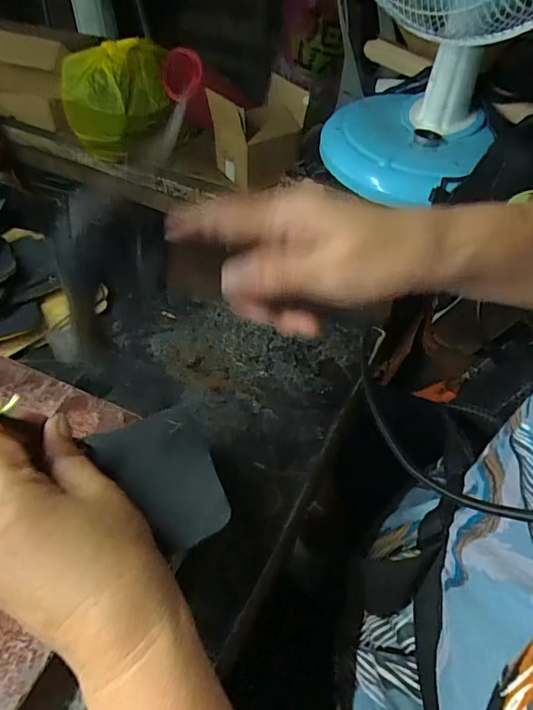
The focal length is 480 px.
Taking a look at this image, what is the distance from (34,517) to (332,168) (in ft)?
2.069

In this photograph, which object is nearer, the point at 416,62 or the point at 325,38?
the point at 416,62

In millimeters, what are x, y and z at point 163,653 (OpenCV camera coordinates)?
(-40, 117, 190)

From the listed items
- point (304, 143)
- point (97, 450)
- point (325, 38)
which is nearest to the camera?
point (97, 450)

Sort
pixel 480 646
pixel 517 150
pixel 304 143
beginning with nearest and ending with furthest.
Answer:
1. pixel 480 646
2. pixel 517 150
3. pixel 304 143

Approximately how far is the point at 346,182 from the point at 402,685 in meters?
0.590

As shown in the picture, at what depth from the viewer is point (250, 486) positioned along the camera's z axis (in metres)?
0.319

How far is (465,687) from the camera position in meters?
0.209

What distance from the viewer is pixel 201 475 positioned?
272 mm

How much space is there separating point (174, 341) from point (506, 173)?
51.7 cm

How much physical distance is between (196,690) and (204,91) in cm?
104.4

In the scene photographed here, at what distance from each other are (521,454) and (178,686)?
7.37 inches

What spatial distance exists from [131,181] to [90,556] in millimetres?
1130

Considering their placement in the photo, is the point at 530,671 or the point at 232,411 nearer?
the point at 530,671

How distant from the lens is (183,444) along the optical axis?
0.291 metres

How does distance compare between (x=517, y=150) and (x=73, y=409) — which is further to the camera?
(x=517, y=150)

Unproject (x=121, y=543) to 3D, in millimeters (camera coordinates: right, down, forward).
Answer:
(-61, 79, 202)

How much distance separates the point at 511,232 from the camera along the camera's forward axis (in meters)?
0.250

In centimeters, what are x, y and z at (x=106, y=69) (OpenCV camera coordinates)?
(-31.5, -56.0, 95.0)

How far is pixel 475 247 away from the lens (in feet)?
0.794

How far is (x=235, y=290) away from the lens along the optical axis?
0.774 feet

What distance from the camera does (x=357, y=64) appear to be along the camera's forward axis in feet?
5.007

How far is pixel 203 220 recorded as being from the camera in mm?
236
